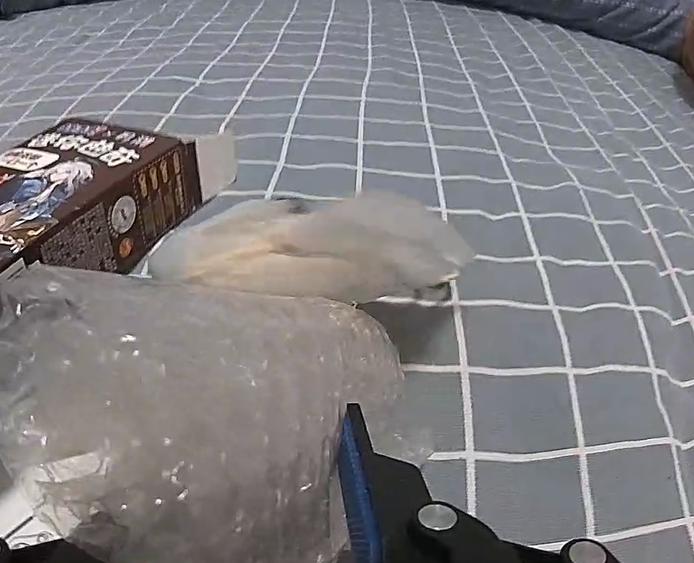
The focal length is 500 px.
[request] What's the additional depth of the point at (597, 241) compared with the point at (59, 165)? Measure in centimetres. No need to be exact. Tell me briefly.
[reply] Looks like 6cm.
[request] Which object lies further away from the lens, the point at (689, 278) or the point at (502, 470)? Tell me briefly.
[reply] The point at (689, 278) is further away.
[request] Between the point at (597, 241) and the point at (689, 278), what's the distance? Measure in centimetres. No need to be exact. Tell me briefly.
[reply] 7cm
